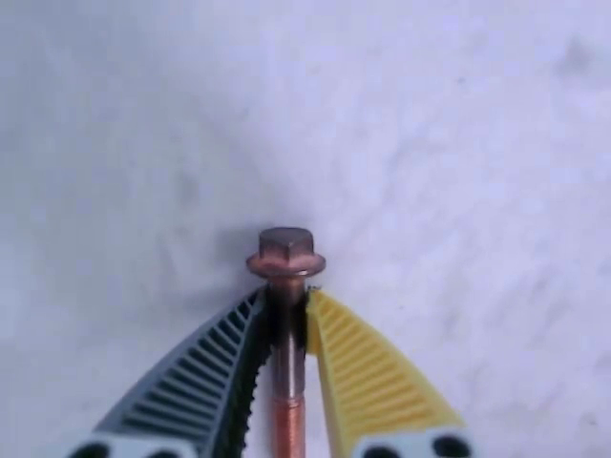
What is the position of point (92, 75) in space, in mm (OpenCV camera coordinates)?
(-56, -40, 112)

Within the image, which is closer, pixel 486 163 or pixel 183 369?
pixel 183 369

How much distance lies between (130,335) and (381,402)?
0.235 feet

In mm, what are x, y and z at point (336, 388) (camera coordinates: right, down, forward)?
(6, 35, 95)

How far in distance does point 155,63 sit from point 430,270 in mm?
97

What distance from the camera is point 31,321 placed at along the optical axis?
0.116m

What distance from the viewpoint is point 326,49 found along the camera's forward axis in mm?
119

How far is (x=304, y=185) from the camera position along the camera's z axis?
123 millimetres

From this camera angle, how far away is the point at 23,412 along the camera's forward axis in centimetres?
11.8

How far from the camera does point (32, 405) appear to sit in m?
0.118

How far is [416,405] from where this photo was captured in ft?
0.293

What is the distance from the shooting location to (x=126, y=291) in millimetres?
119

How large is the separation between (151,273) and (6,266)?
3.7 cm

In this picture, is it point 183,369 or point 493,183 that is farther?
point 493,183

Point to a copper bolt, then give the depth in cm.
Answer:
(287, 252), 11.0 cm

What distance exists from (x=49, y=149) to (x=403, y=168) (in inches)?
3.79

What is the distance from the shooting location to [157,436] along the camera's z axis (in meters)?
0.079
